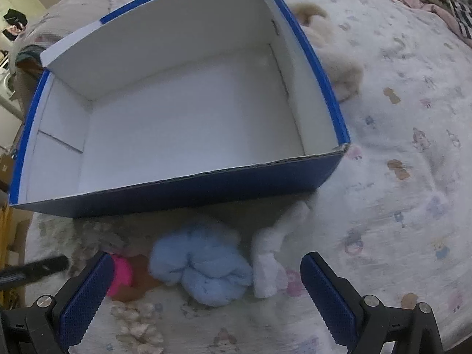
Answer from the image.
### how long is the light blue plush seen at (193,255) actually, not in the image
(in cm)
8.5 centimetres.

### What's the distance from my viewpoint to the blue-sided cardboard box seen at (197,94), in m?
Approximately 0.276 metres.

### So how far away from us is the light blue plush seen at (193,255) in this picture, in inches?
It's 6.8 inches away.

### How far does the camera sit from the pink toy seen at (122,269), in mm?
I'd estimate 211 millimetres.

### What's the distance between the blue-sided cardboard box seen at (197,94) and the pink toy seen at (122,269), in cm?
My estimate is 23.2 centimetres.

